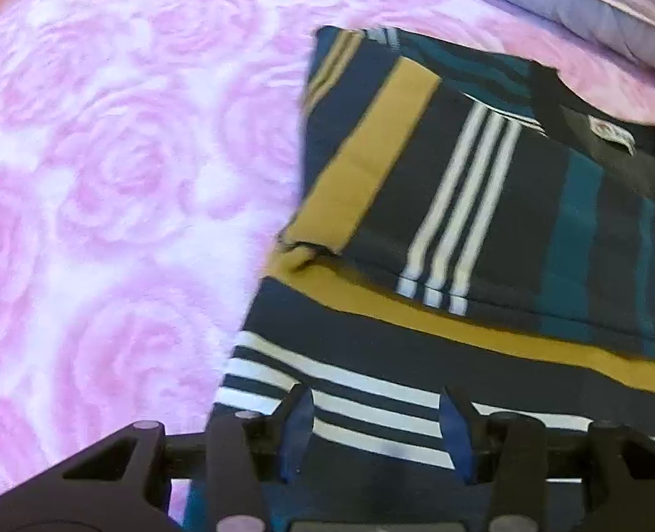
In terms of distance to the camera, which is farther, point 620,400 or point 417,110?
point 417,110

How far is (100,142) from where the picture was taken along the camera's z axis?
0.269 metres

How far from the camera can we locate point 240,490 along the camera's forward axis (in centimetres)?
7.0

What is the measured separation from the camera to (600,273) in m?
0.258

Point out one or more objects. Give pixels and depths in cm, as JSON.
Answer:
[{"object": "pink rose-patterned bedspread", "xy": [77, 184], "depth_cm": 25.3}]

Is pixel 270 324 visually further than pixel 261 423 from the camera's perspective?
Yes

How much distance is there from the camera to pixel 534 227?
10.42 inches

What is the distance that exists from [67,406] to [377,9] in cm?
38.2

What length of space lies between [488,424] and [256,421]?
0.052m

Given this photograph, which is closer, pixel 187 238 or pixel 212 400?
pixel 212 400

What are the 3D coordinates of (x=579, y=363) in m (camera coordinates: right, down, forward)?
(0.141, 0.054, 0.229)

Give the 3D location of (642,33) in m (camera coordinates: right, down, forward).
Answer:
(0.330, -0.260, 0.368)

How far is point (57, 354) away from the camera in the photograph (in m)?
0.205

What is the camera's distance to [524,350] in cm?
22.9

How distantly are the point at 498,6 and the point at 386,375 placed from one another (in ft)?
1.316

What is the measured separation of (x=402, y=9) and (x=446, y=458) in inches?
14.55

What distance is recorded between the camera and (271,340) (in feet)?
0.709

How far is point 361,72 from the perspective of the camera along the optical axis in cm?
29.2
